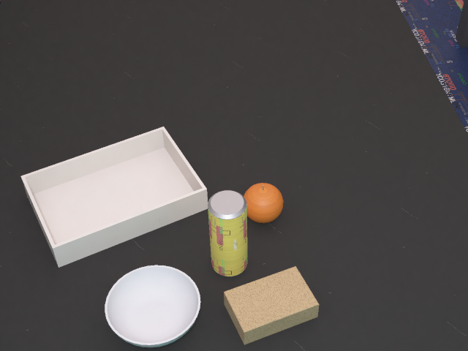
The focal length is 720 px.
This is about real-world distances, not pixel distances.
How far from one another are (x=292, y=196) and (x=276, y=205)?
80mm

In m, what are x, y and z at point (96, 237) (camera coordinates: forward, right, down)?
(1.062, -0.203, 0.091)

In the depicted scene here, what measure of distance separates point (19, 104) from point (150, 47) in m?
0.287

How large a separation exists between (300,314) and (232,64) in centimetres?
60.3

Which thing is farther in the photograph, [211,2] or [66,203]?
[211,2]

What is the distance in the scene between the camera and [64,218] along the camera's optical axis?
1.130 m

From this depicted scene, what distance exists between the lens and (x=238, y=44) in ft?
4.776

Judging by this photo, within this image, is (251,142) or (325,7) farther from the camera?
(325,7)

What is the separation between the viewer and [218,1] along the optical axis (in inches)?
61.86

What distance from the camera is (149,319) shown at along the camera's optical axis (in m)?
0.994

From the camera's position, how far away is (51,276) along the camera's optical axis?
105.4 centimetres

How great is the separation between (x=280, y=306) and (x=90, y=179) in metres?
0.408

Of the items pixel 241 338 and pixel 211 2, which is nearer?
pixel 241 338

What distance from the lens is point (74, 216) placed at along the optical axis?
1.133 m

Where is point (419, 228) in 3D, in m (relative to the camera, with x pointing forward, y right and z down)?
(1.105, 0.285, 0.081)

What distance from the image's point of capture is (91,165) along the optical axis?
1189 mm

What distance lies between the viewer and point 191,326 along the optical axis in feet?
3.116
